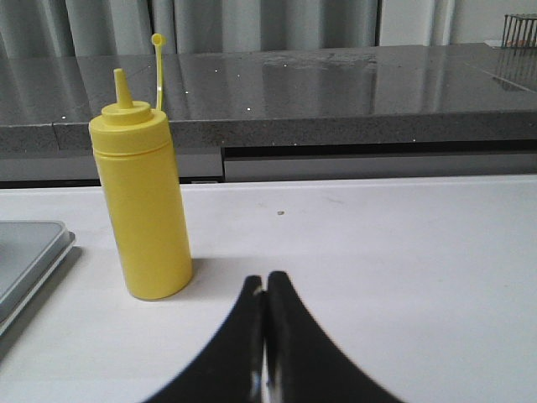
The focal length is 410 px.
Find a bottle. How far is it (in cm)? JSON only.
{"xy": [143, 206], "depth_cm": 33.4}
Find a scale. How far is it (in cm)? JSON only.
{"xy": [29, 253], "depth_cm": 39.3}
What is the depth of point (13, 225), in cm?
44.1
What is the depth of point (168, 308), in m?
0.371
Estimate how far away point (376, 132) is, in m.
0.552
